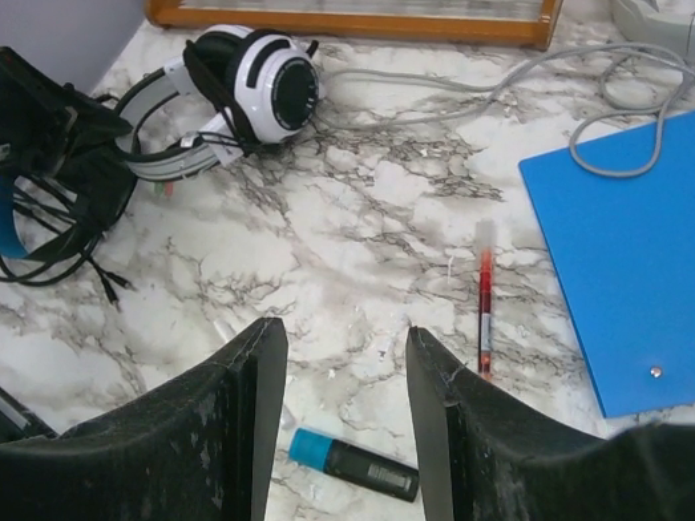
A tight bounding box around the white headphones at (257, 76) must grow to also include the red pen at (484, 227). Which side edge has to be pushed outward, the right or left one?
=> right
If the white headphones at (257, 76) were nudged slightly to the left in the image, would the gap between it and the red pen at (484, 227) in the photo shrink?
=> no
